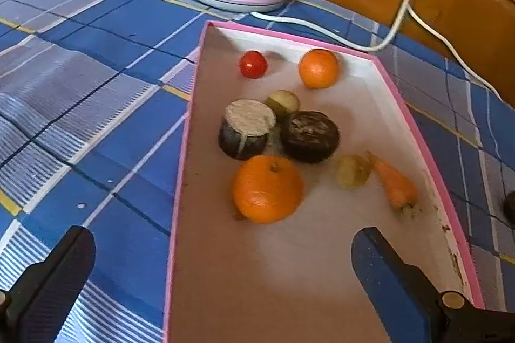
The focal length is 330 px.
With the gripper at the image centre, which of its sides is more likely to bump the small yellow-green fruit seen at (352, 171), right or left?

right

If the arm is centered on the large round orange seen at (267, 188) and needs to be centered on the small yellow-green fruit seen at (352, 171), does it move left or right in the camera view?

right

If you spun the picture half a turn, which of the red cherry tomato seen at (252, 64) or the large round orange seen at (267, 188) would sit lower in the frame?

the red cherry tomato

